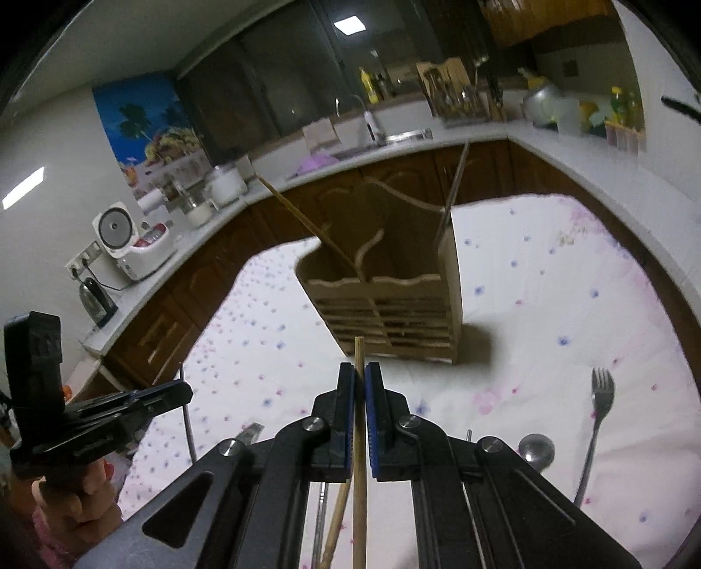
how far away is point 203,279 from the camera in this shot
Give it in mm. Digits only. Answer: 1131
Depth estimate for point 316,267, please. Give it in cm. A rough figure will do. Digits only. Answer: 28
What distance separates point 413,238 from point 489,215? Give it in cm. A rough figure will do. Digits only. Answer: 30
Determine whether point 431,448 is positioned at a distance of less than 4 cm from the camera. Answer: nope
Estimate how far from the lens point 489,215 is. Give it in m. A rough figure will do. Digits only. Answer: 0.45
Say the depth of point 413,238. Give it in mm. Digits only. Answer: 256
